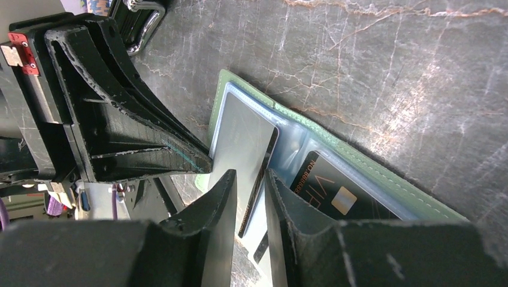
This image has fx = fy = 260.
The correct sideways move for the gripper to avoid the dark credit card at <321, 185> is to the left.
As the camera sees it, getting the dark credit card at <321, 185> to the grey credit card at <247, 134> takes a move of 4 centimetres to the left, 3 centimetres up and 4 centimetres forward.
